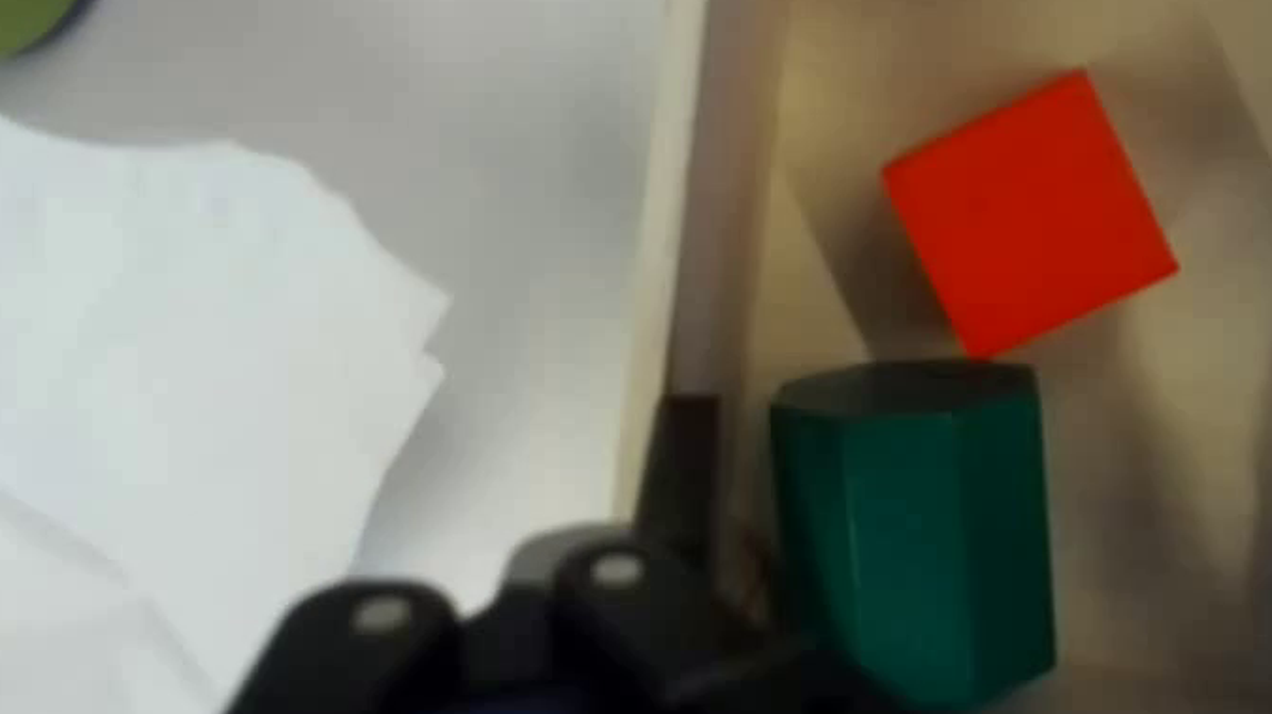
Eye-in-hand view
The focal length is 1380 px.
Query: If the photo were rotated 180 degrees, which side would the green block at (x=909, y=451) end up on, left or right?
Result: Left.
Query: If this photo were flipped upside down, would the green block at (x=909, y=451) appear below the red block at (x=1018, y=196)?
Result: No.
Query: A horizontal line sweeps up the photo from the bottom edge. Which of the red block at (x=1018, y=196) or the green block at (x=909, y=451) does it touch first?
Result: The green block.
